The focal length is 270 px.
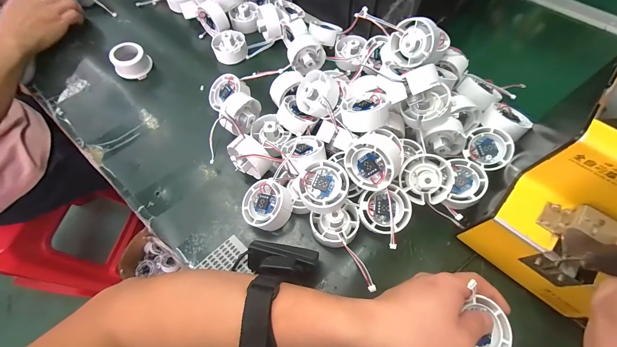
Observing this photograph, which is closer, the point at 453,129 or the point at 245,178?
the point at 453,129

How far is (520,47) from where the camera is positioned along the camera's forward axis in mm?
1161

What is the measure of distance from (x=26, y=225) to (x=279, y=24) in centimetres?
75.6

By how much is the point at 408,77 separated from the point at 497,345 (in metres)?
0.259

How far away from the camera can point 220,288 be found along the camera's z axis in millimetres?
229

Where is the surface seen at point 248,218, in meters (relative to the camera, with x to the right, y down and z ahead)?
(-0.068, 0.050, 0.300)

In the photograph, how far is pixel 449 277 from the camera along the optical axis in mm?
228

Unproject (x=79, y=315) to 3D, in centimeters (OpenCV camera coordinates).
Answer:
(-19.8, 12.3, 23.0)

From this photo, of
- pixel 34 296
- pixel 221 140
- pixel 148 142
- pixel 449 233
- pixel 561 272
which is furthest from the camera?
pixel 34 296

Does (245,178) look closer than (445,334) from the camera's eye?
No

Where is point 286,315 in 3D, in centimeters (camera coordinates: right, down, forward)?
(-1.8, 11.2, 21.1)

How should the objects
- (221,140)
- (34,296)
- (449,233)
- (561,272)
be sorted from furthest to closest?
(34,296), (221,140), (449,233), (561,272)

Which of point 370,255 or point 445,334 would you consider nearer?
point 445,334

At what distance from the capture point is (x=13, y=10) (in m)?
0.408

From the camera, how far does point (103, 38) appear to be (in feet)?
1.611

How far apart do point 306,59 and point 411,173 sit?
9.11 inches

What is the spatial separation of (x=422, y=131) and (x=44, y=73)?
0.592 metres

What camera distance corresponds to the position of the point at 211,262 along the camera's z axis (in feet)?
0.973

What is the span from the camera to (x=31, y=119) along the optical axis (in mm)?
608

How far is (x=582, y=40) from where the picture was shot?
1035 mm

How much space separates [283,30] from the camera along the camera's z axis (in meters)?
0.433

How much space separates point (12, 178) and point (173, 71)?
0.427 meters

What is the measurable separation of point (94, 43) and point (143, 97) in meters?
0.170
